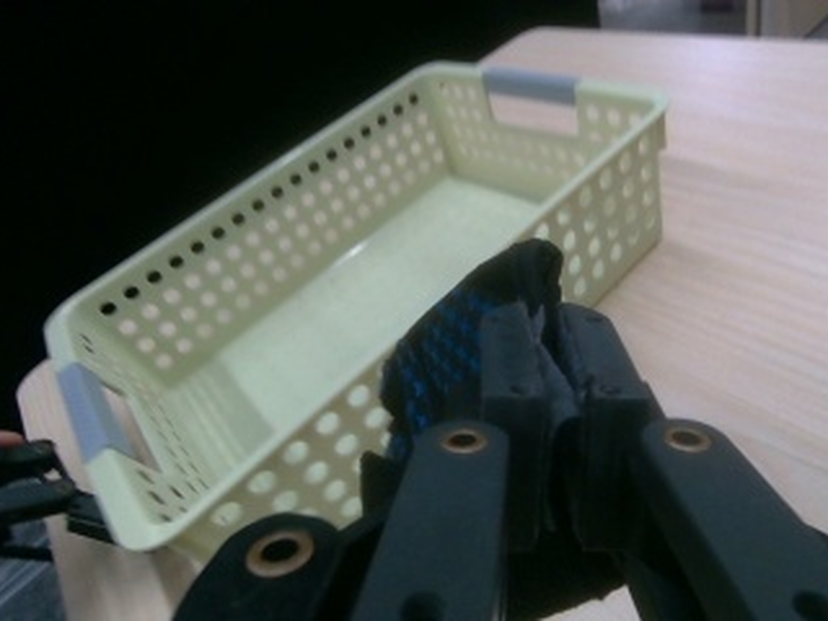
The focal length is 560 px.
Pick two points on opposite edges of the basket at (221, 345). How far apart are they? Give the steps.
True size ≈ 29.1 cm
Opposite edges: (91, 488), (666, 105)
Size in the image = √((666 - 91)² + (488 - 105)²) = 691 px
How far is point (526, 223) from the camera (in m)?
0.237
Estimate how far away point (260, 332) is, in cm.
37.9
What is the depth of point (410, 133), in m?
0.415
